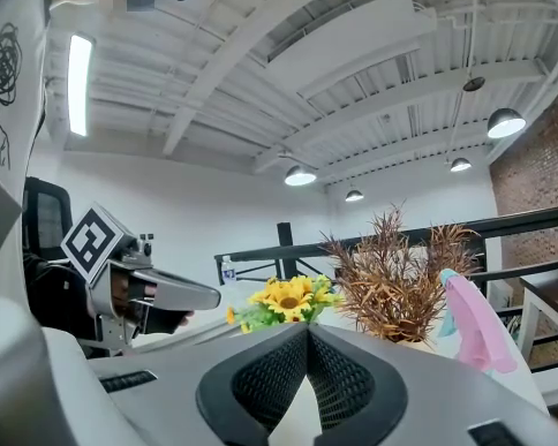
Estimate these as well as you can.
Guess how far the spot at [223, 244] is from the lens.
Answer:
Roughly 3.25 m
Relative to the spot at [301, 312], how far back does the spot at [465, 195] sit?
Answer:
Roughly 2.62 m
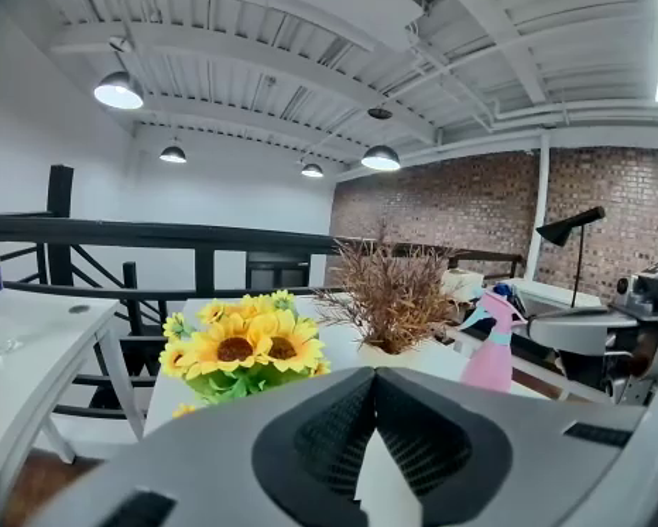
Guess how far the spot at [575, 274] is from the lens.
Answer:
Roughly 1.46 m
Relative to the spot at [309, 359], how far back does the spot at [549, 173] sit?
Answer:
Roughly 1.47 m
